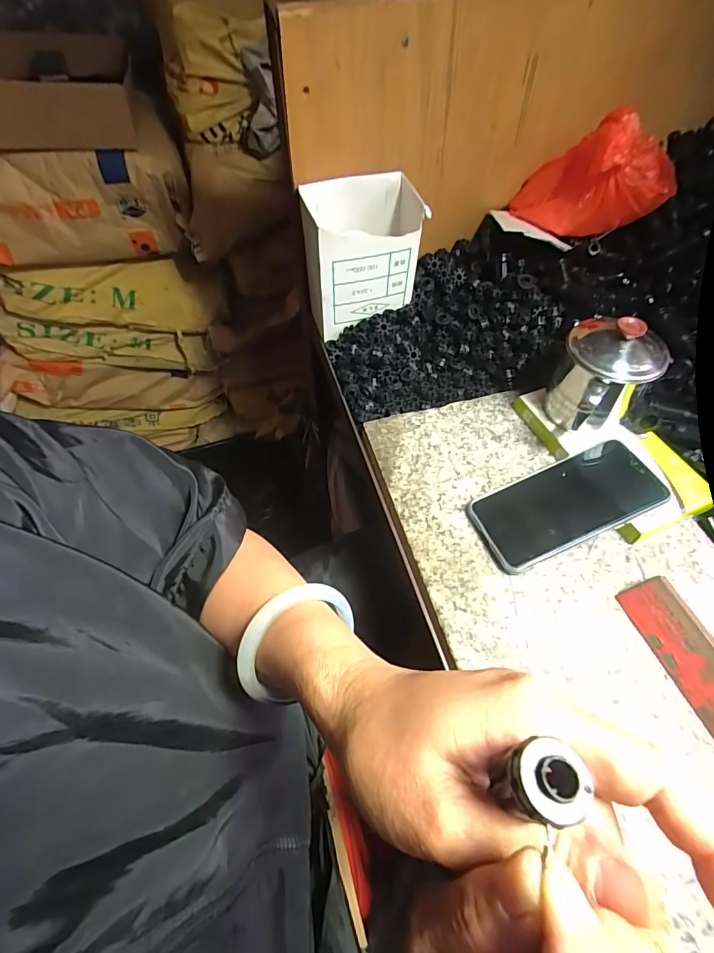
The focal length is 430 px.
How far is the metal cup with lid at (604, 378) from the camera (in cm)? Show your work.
Edges: (547, 419), (654, 333)
Physical span across the view ≈ 12.3 cm
Span in pixels = √((654 − 547)² + (419 − 333)²) = 137 px
Distance from the camera = focal length × physical span / span in pixels = 430 × 12.3 / 137 = 38.6 cm
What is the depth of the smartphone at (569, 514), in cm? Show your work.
Edges: (484, 543), (649, 468)
Physical span across the view ≈ 15.9 cm
Span in pixels = √((649 − 484)² + (543 − 468)²) = 181 px
Distance from the camera = focal length × physical span / span in pixels = 430 × 15.9 / 181 = 37.8 cm
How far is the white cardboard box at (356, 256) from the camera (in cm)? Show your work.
Edges: (336, 178), (336, 339)
Physical span across the view ≈ 18.5 cm
Span in pixels = 339 − 178 = 161 px
Distance from the camera = focal length × physical span / span in pixels = 430 × 18.5 / 161 = 49.4 cm
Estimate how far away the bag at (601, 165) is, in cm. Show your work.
Edges: (510, 214), (638, 115)
Physical span across the view ≈ 18.1 cm
Span in pixels = √((638 − 510)² + (214 − 115)²) = 162 px
Distance from the camera = focal length × physical span / span in pixels = 430 × 18.1 / 162 = 48.0 cm
